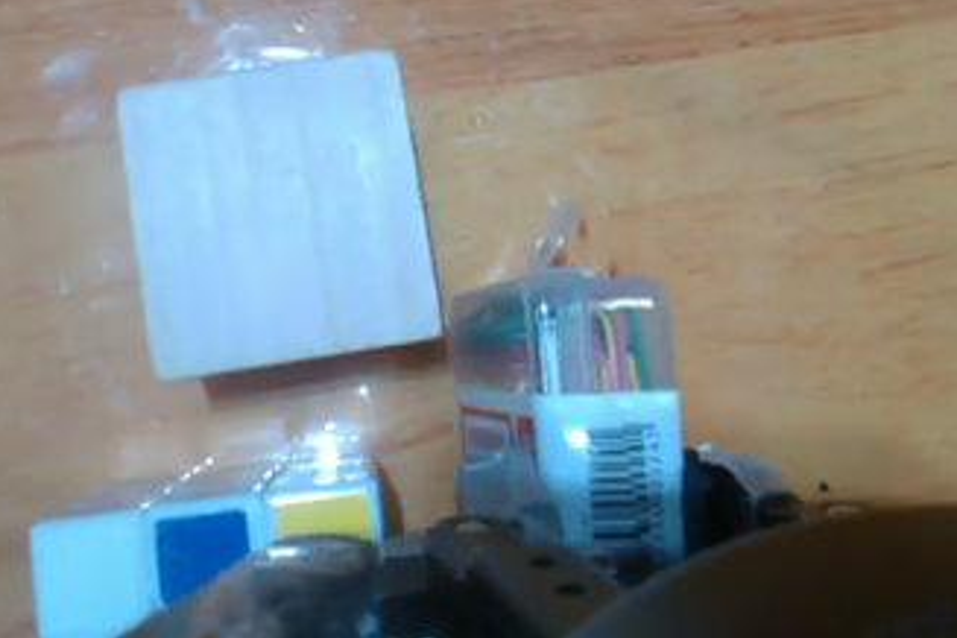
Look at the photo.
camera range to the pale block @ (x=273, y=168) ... 8.7 inches
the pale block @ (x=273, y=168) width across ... 1.9 inches
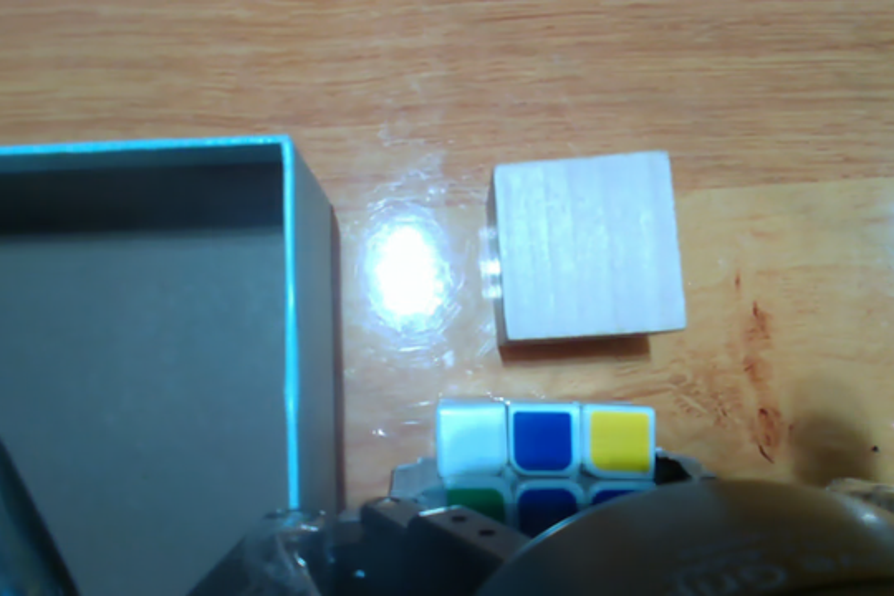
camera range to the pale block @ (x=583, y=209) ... 8.2 inches
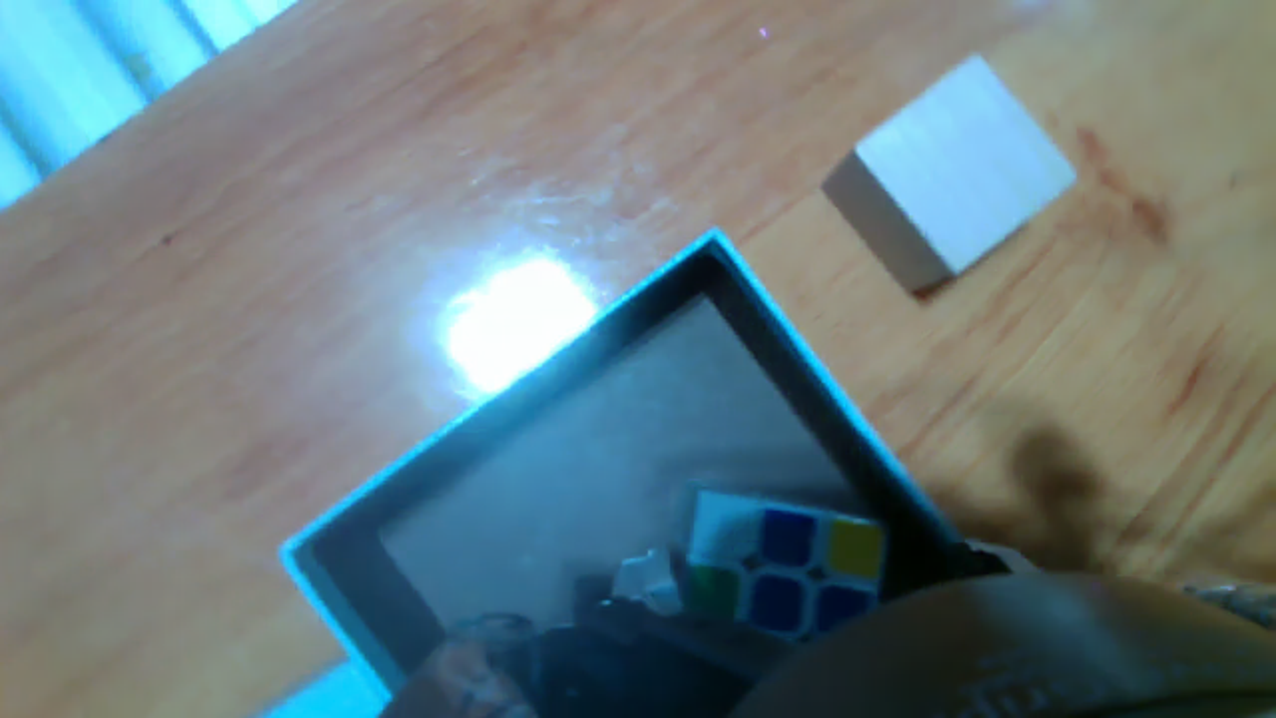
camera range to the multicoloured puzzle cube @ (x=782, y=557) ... 10.0 inches
